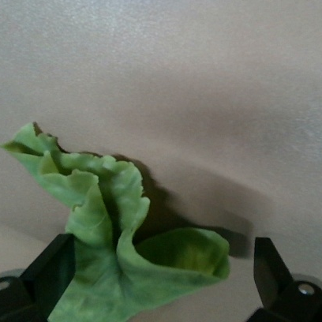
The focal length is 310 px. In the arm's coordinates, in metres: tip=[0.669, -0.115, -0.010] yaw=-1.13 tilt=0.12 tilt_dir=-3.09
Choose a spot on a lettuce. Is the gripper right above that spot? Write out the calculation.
Lettuce: at (114, 247)
Going straight down, the gripper lands at: (164, 251)
Gap right in the picture ≈ -0.021 m
Gap up in the picture ≈ 0.013 m
Picture right, in the arm's axes = (cos(yaw), sin(yaw)) = (cos(-1.13), sin(-1.13)) = (0.427, -0.904)
Picture up, in the arm's axes = (-sin(yaw), cos(yaw)) = (0.904, 0.427)
Move = gap right × picture right + gap up × picture up = -0.021 × (0.427, -0.904) + 0.013 × (0.904, 0.427) = (0.003, 0.025) m
Target = tip + move = (0.669, -0.115) + (0.003, 0.025) = (0.672, -0.090) m
Distance to move = √(0.003² + 0.025²) = 0.025 m
Lined up (within 0.02 m)? 0.025 ≥ 0.02, so no
